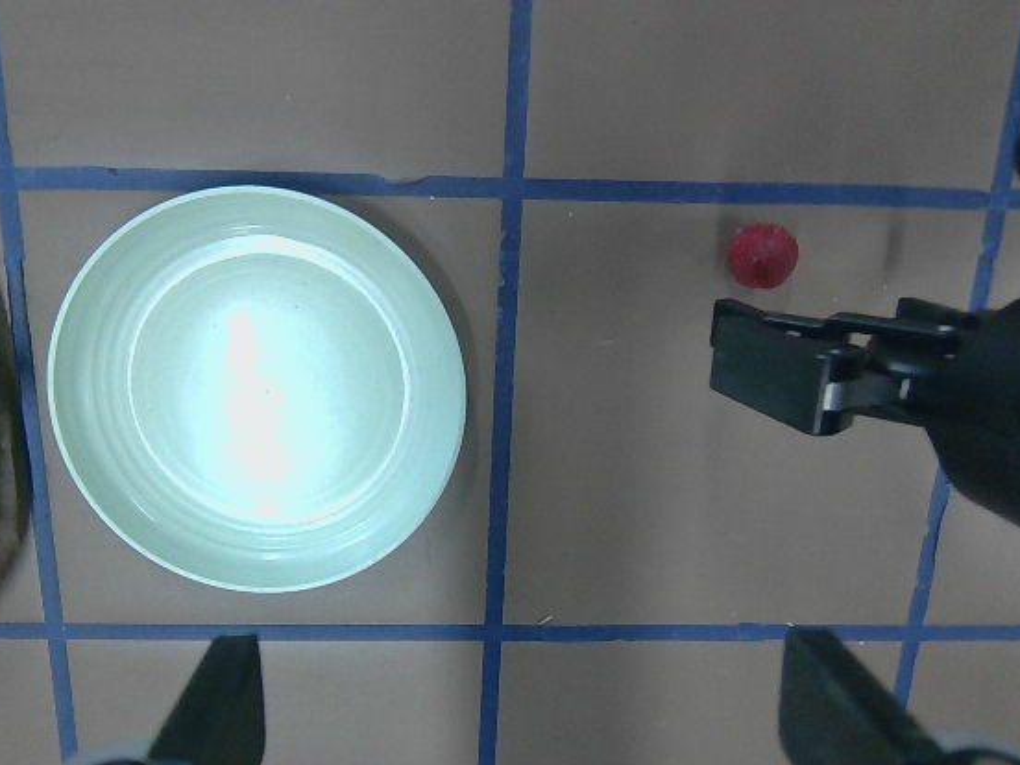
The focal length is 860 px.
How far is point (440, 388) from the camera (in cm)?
42.1
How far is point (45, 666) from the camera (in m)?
0.472
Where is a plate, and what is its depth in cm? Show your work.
Pixel: (257, 553)
Opposite edges: (47, 389), (466, 389)
Apparent span = 466 - 47 = 419 px
Real span ≈ 19.7 cm
Distance = focal length × real span / apparent span = 860 × 19.7 / 419 = 40.4 cm
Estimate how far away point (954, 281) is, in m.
0.429
